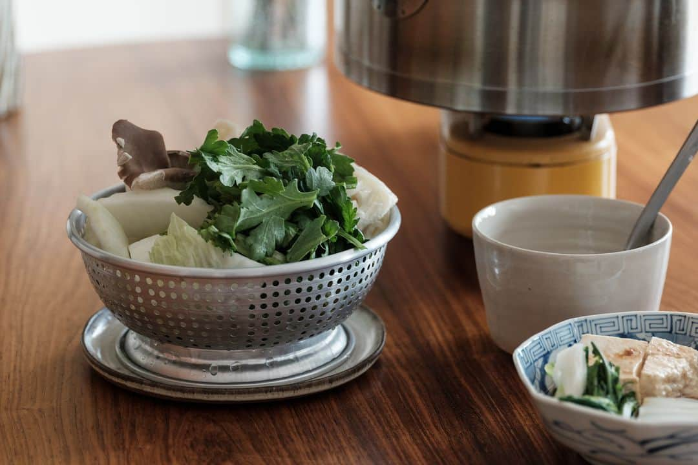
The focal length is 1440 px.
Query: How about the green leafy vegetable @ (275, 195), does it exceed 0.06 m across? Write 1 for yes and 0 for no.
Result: 1
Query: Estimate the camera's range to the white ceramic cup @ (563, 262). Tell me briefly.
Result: 0.829 m from the camera.
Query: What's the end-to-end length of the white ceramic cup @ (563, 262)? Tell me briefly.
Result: Roughly 0.113 m.
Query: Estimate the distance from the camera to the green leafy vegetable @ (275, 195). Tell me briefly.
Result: That's 0.801 m.
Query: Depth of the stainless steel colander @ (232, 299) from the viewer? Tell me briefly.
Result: The stainless steel colander @ (232, 299) sits about 0.794 m away.
